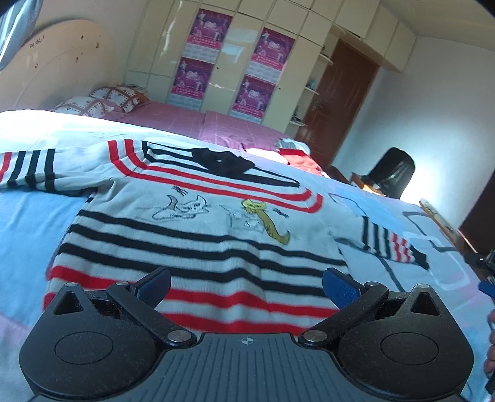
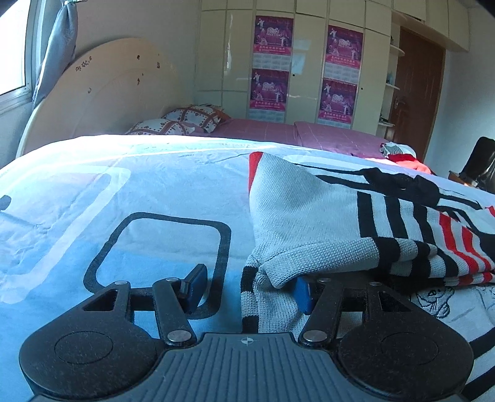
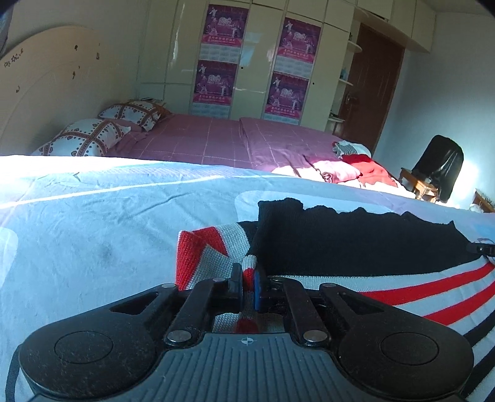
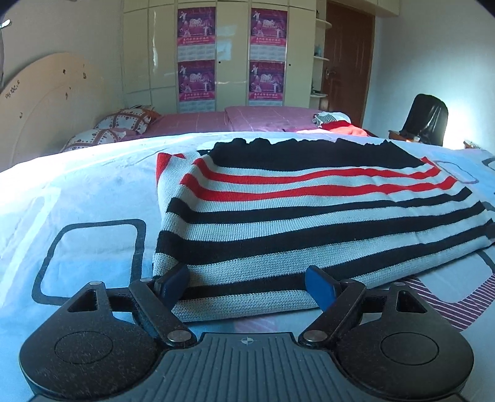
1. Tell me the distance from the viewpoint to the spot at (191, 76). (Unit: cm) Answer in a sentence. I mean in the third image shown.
The estimated depth of the spot at (191, 76) from the camera is 191.3 cm.
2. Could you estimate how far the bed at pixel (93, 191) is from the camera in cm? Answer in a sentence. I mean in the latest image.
The range from the camera to the bed at pixel (93, 191) is 24.8 cm.
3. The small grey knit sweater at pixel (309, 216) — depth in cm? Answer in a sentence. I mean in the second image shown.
The small grey knit sweater at pixel (309, 216) sits 19.8 cm from the camera.
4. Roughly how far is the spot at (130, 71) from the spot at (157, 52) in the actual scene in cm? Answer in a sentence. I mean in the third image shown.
The Euclidean distance from the spot at (130, 71) to the spot at (157, 52) measures 35.6 cm.
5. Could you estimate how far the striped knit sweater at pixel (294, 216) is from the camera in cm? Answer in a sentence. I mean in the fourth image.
The distance from the camera to the striped knit sweater at pixel (294, 216) comes out to 18.9 cm.
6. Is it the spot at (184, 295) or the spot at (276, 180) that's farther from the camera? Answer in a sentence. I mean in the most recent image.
Of the two, the spot at (184, 295) and the spot at (276, 180), the farther is the spot at (276, 180).
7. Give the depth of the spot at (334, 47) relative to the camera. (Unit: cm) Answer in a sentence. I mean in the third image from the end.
Along the camera's viewing axis, the spot at (334, 47) is 179.4 cm out.
